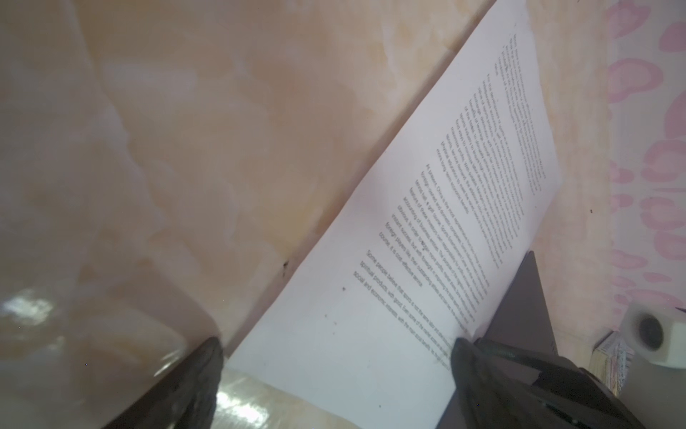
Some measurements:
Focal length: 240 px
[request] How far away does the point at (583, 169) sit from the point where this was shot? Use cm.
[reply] 32.8
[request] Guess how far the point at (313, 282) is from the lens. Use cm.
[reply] 11.4
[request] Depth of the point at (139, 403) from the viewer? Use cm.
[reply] 6.4
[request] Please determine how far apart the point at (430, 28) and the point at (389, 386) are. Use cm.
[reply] 20.5
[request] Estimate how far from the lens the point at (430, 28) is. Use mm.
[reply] 136
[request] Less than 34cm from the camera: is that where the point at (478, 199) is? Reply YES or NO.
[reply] YES
